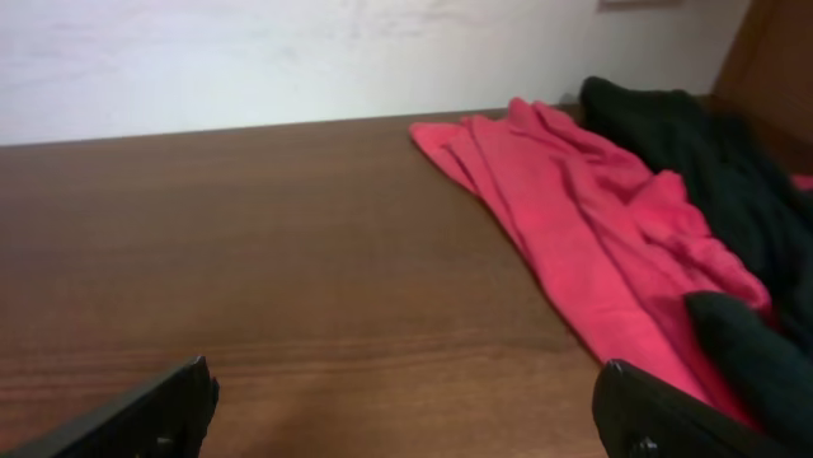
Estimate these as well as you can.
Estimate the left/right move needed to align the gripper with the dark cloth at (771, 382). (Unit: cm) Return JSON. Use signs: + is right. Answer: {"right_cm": 20}
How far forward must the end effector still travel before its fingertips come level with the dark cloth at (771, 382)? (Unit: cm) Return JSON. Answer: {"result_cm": 10}
